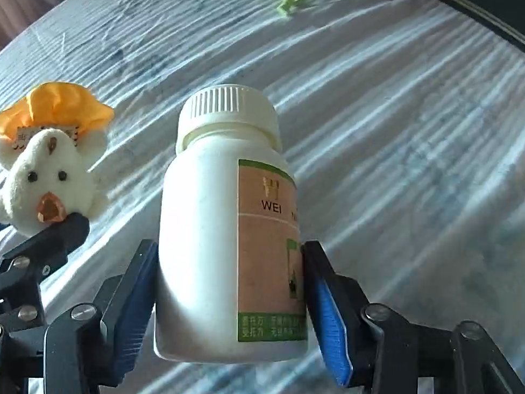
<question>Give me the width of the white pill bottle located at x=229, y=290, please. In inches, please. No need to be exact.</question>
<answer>2 in</answer>
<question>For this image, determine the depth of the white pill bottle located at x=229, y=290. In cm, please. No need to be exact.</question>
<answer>9 cm</answer>
